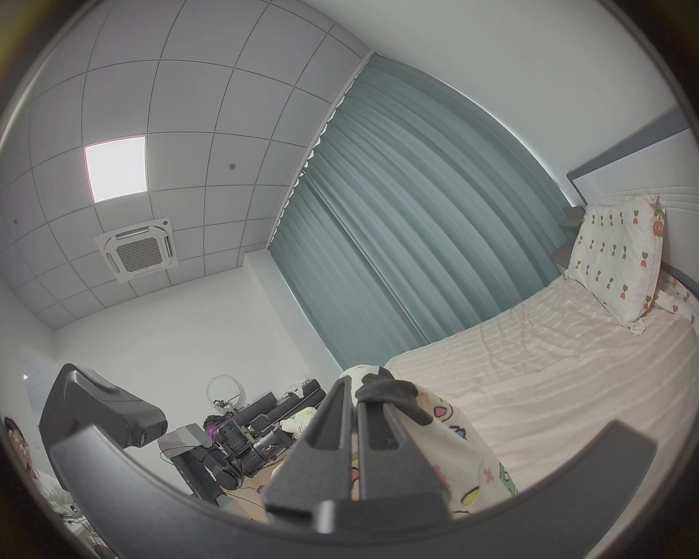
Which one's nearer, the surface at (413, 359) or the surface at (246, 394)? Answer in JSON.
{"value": "surface at (413, 359)"}

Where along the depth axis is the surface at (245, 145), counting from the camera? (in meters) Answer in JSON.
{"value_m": 1.51}

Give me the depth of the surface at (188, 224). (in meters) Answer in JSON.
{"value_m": 1.80}

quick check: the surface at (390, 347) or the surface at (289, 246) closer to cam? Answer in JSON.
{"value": "surface at (390, 347)"}

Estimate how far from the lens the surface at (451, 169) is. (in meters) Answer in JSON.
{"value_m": 1.24}

